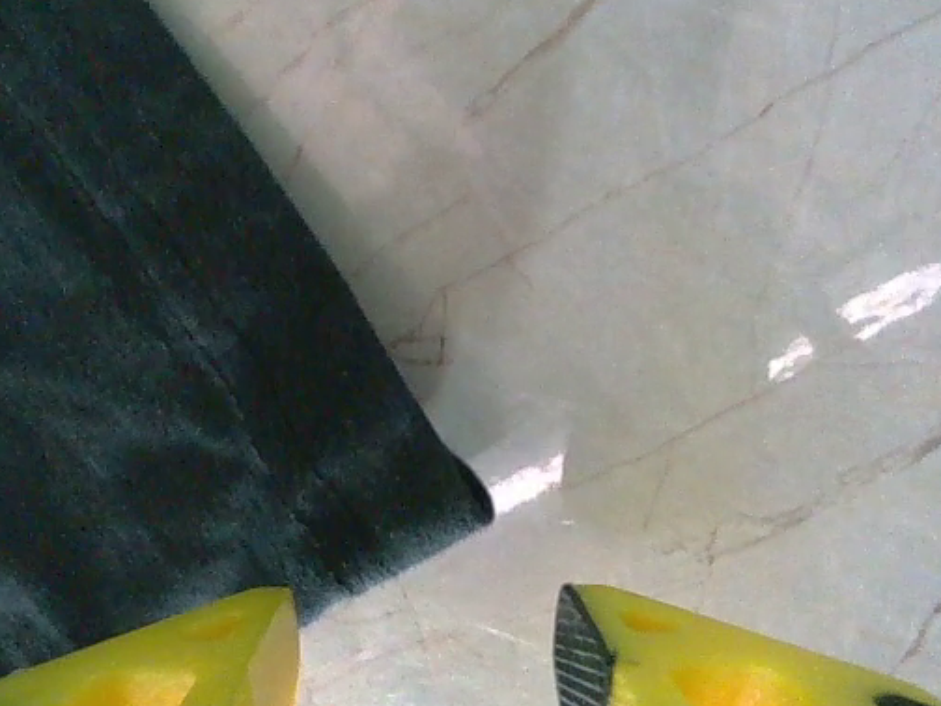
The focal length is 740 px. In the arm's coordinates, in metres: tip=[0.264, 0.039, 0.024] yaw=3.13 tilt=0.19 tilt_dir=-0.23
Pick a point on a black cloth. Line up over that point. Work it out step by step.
Black cloth: at (118, 406)
Going straight down, the gripper lands at: (440, 569)
Offset right in the picture ≈ -0.044 m
Offset up in the picture ≈ 0.022 m
Picture right, in the arm's axes = (cos(yaw), sin(yaw)) = (cos(3.13), sin(3.13)) = (-1.000, 0.012)
Picture up, in the arm's axes = (-sin(yaw), cos(yaw)) = (-0.012, -1.000)
Move = offset right · picture right + offset up · picture up = -0.044 · (-1.000, 0.012) + 0.022 · (-0.012, -1.000) = (0.044, -0.023) m
New position = tip + move = (0.264, 0.039) + (0.044, -0.023) = (0.308, 0.016) m
Length of the move = √(0.044² + (-0.023)²) = 0.050 m
Already lined up (within 0.02 m)? 0.050 ≥ 0.02, so no
